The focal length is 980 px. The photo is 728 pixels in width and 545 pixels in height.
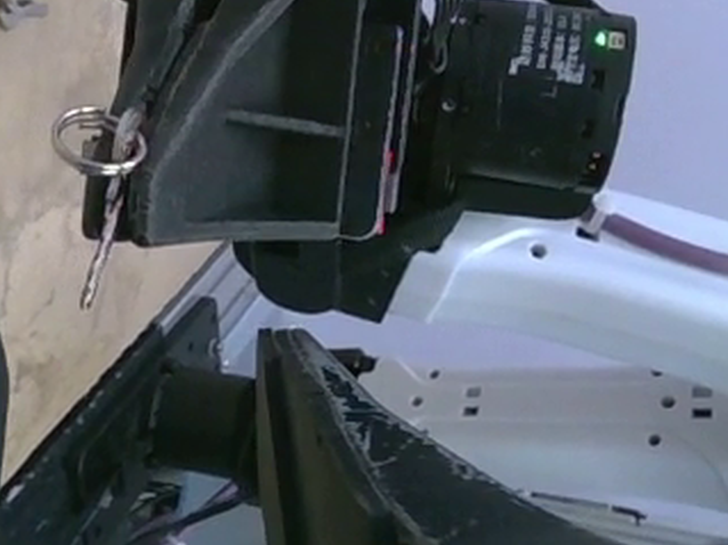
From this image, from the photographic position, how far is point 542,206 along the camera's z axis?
32.9 centimetres

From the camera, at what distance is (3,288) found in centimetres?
44.2

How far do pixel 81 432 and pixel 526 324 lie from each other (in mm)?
267

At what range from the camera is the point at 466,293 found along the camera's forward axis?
370 mm

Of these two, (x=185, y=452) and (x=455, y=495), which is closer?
(x=455, y=495)

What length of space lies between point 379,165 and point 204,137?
0.063 meters

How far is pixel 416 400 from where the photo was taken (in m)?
0.524

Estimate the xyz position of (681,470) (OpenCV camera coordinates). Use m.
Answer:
(0.131, 0.083, 0.457)

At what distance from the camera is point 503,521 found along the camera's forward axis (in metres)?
0.082

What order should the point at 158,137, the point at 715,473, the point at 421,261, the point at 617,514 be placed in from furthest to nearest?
the point at 617,514
the point at 715,473
the point at 421,261
the point at 158,137

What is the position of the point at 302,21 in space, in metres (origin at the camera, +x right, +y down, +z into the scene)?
(-0.014, -0.057, 0.219)

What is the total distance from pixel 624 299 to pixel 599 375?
0.426ft

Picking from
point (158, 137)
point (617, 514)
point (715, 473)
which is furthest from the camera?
point (617, 514)

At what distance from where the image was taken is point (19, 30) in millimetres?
428

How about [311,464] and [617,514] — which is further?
[617,514]

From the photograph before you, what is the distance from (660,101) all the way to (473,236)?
0.433m

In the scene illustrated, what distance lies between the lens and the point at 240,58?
0.188 m

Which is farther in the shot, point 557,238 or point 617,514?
point 617,514

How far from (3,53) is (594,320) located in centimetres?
27.1

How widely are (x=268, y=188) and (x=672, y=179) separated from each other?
604 mm

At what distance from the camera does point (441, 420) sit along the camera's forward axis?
0.510 meters

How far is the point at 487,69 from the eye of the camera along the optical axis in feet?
0.960

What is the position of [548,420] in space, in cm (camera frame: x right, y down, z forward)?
(8.3, 6.8, 48.9)
